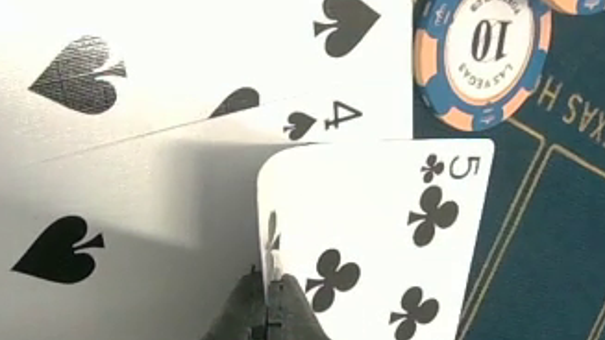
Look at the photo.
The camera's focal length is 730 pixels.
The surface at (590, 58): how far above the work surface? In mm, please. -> about 0 mm
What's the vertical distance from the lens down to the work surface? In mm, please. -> about 118 mm
